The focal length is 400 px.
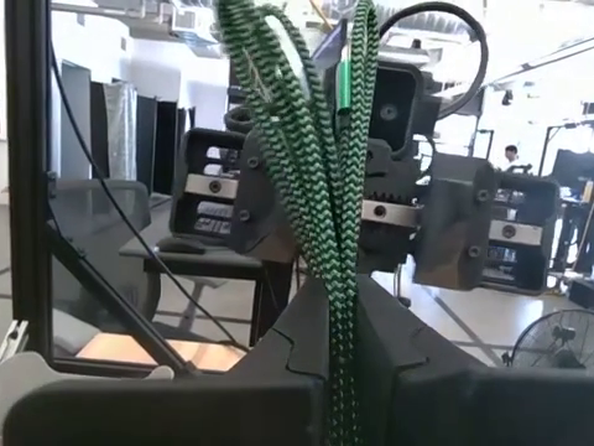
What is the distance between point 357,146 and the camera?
105 millimetres

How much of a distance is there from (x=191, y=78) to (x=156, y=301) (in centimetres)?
426.0

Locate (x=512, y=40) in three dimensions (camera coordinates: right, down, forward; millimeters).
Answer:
(2401, -2029, 4431)

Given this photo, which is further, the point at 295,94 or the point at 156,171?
the point at 156,171

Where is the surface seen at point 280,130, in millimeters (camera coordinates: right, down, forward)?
(-4, -24, 104)

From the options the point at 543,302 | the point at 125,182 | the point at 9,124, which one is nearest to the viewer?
the point at 9,124

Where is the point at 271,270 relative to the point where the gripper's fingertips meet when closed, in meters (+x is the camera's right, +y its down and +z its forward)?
(-0.075, 0.102, 0.905)

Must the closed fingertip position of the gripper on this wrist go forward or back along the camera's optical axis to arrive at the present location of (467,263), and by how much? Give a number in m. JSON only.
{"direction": "forward", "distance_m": 0.070}

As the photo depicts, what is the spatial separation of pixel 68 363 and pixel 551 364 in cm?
212.0

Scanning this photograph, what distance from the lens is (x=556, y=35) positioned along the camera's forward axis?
4373 millimetres

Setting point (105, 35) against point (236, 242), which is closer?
point (236, 242)

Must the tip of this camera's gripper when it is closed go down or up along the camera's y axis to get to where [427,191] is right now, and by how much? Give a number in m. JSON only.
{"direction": "up", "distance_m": 0.034}

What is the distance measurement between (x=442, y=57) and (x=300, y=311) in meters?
5.223

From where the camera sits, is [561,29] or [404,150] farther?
[561,29]

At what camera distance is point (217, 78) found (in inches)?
204.29

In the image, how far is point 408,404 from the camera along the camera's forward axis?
0.058 m

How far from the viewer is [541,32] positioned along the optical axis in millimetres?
4379

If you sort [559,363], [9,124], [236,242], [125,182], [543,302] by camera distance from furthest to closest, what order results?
1. [543,302]
2. [559,363]
3. [125,182]
4. [9,124]
5. [236,242]

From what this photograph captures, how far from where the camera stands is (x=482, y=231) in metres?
0.178

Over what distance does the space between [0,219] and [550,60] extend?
6395mm

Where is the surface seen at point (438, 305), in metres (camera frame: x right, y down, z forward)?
(1.203, 0.700, 3.393)

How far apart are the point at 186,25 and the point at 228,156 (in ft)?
17.584

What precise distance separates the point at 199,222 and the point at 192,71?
5458 millimetres

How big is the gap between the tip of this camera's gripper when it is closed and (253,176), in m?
0.081

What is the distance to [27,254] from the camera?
1.539 ft

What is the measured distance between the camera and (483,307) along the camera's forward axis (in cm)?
342.6

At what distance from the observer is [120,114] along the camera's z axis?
480.5 cm
